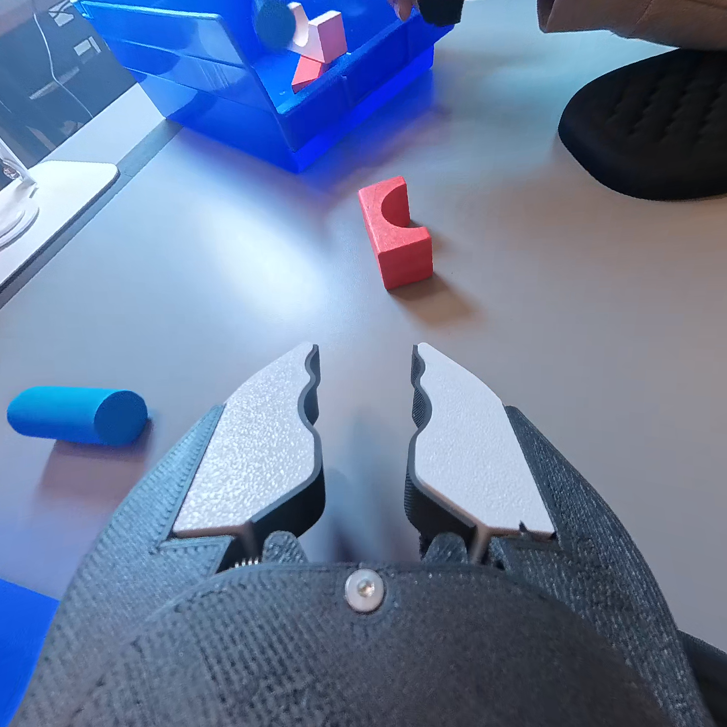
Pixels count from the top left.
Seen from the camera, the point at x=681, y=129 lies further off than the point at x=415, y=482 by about 11.5 cm.
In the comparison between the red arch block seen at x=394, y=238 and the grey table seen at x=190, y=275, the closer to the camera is the red arch block.
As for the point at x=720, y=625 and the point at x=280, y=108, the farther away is the point at x=280, y=108.
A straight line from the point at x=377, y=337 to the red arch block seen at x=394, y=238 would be 5.5 cm long.
